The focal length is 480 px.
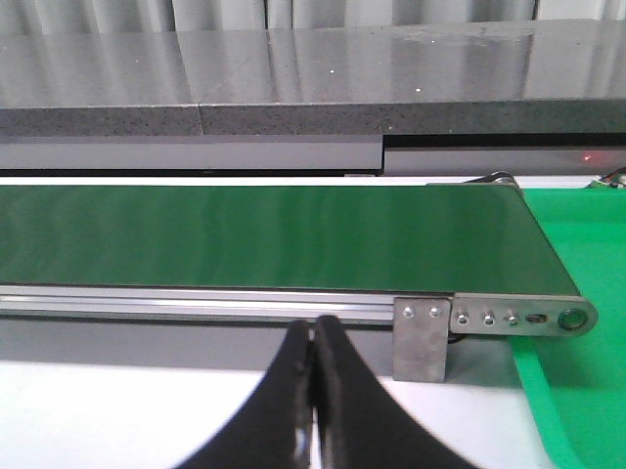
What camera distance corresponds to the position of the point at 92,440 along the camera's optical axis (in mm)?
297

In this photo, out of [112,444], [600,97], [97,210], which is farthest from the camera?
[600,97]

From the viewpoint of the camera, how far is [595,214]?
1.542 feet

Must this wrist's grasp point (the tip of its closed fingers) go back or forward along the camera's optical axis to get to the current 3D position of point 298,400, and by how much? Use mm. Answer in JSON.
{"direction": "back", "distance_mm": 38}

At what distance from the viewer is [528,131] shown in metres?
0.548

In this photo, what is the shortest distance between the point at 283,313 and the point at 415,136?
0.350 metres

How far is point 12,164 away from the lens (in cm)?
63.6

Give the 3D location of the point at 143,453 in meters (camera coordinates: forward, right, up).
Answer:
(0.287, -0.103, -0.136)

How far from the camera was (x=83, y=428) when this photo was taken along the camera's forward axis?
305 mm

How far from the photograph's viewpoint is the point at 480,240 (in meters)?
0.339

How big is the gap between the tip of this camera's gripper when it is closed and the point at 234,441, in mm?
51

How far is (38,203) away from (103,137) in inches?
7.86

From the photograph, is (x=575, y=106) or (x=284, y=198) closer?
(x=284, y=198)

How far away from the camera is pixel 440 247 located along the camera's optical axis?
33.4 centimetres

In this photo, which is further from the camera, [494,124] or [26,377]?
[494,124]

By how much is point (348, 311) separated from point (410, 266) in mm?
52

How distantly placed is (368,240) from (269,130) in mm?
284

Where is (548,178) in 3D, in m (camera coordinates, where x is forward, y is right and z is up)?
(0.579, 0.278, 0.055)

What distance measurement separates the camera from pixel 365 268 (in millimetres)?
317

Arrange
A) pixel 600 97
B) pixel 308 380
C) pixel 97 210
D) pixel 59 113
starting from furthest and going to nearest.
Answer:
pixel 59 113 > pixel 600 97 > pixel 97 210 > pixel 308 380

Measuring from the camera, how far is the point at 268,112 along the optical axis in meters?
0.572

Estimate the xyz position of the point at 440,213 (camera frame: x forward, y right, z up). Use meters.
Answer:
(0.375, 0.097, 0.009)

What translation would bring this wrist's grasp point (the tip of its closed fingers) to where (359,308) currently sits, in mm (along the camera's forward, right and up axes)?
(184, 26, -21)

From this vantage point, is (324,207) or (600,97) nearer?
(324,207)

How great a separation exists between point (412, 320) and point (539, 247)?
10.7 cm

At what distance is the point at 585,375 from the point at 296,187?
260mm

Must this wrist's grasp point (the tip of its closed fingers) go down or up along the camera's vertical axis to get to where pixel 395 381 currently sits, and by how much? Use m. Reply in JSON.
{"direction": "down", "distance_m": 0.074}
